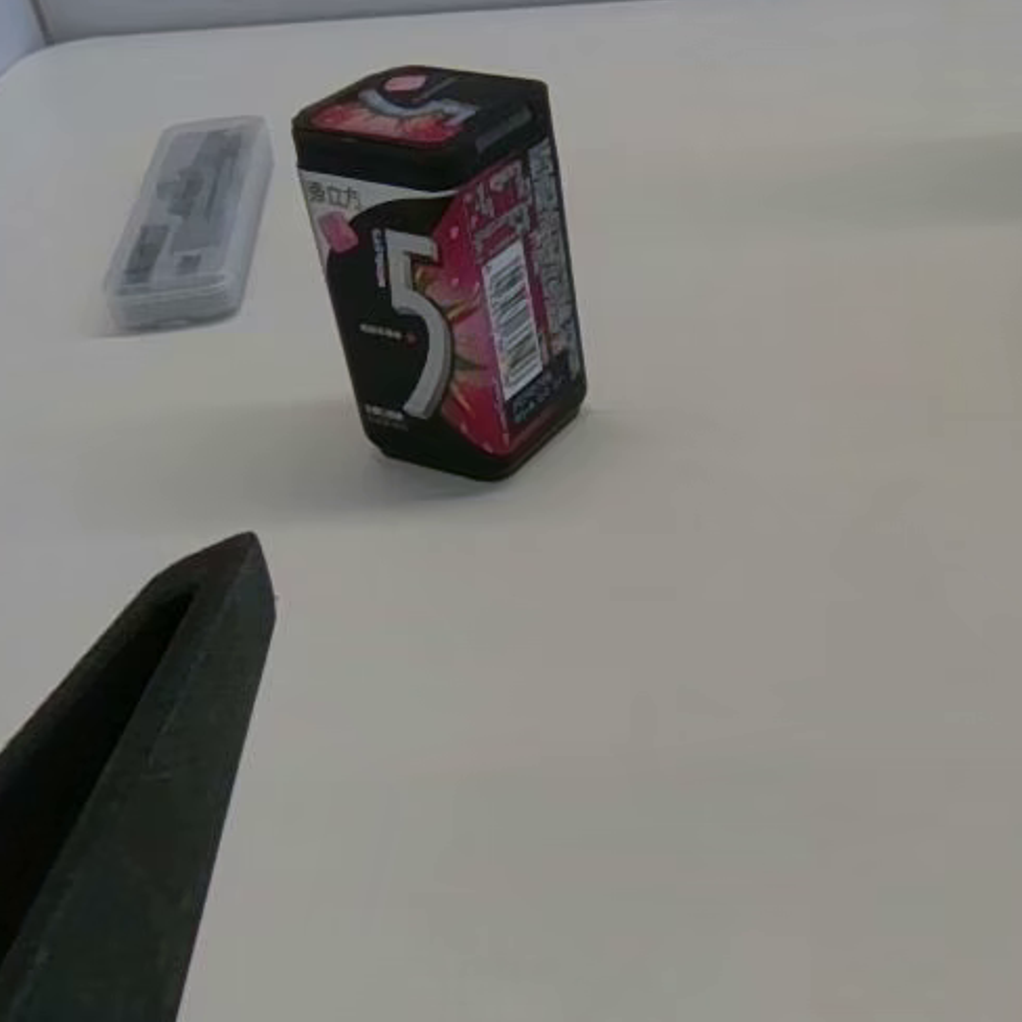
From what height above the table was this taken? 17.8 cm.
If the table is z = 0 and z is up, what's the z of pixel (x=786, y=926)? 0.0 cm.
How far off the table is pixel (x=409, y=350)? 3.4 cm.
